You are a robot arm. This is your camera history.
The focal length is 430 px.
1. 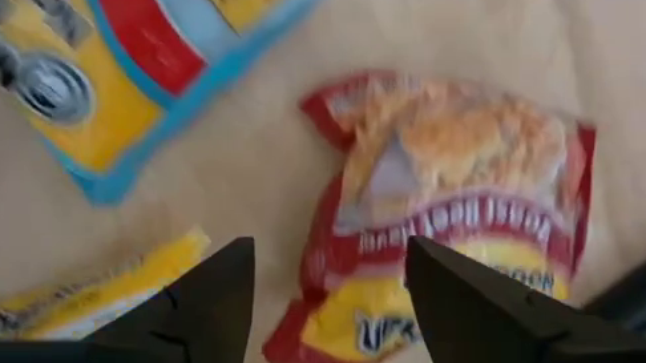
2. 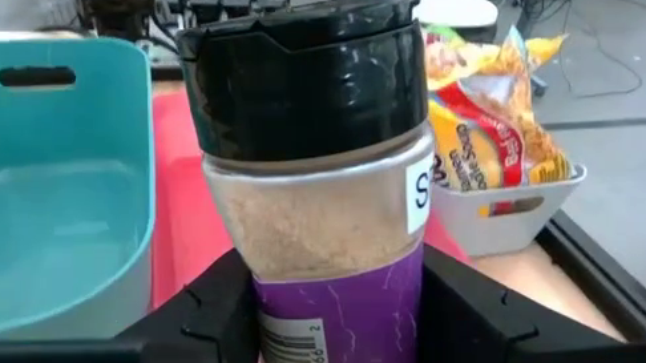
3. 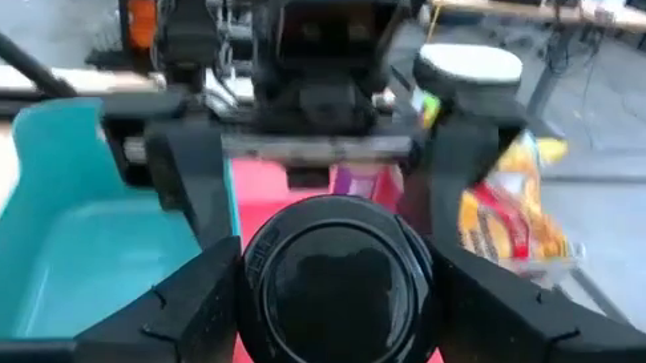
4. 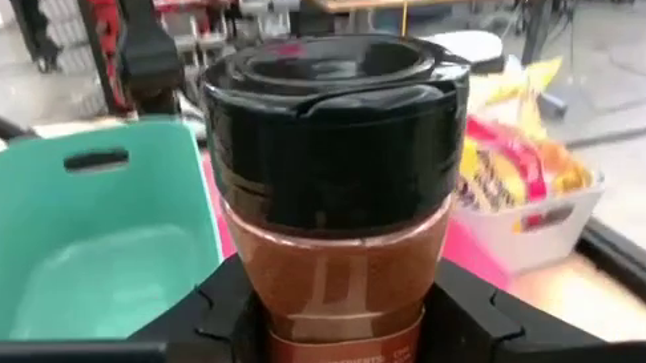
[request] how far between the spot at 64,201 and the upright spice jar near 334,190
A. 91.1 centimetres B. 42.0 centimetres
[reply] B
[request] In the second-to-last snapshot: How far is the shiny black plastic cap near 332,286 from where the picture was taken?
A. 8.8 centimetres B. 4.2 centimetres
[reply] A
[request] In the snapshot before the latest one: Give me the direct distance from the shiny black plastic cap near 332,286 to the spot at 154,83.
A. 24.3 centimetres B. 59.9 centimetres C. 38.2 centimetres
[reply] B
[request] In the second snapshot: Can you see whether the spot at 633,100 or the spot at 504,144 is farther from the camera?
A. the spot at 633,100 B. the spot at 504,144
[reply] A
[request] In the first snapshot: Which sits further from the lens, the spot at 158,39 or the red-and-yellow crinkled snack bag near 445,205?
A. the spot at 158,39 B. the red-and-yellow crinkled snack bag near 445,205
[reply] B
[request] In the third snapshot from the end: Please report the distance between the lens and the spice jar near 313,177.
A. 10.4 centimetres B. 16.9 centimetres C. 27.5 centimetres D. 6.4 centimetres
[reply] D
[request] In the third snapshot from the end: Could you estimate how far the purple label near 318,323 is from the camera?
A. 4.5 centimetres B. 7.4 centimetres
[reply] B
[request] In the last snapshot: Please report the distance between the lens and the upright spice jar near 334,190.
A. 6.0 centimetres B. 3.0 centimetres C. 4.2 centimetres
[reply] A
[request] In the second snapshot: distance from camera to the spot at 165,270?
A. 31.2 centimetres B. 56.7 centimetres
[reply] A
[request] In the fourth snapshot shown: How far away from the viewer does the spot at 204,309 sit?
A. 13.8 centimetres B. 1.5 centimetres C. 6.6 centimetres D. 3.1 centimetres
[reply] C
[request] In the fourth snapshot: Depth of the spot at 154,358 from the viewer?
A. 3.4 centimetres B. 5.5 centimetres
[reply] A
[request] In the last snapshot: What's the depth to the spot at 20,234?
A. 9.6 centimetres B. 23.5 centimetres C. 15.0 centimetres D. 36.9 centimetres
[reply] D
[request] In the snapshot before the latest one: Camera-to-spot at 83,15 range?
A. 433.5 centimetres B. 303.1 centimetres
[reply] B
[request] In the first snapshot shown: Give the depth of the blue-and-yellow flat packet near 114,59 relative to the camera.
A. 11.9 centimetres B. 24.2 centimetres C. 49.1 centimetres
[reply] A
